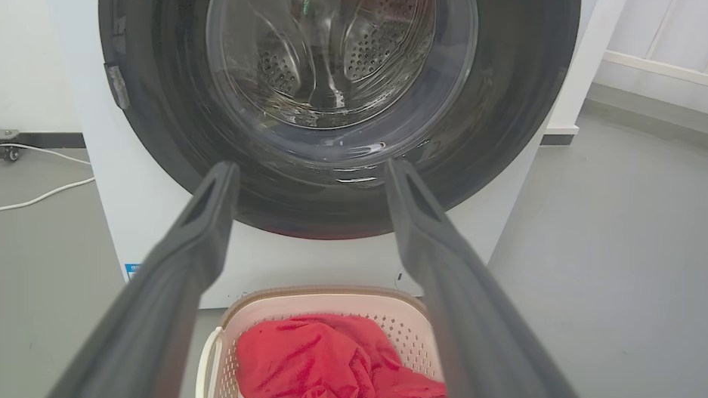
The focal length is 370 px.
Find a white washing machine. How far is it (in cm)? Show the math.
Pixel: (316, 29)
Opposite edges: (72, 95), (555, 95)
Apparent span = 555 - 72 = 483 px
Actual span: about 54.1 cm
Depth = focal length * actual span / apparent span = 370 * 54.1 / 483 = 41.4 cm
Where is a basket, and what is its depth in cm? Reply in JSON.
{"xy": [380, 303], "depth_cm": 54.5}
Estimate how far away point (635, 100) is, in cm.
158.1
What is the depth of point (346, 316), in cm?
54.1
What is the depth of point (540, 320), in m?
0.682
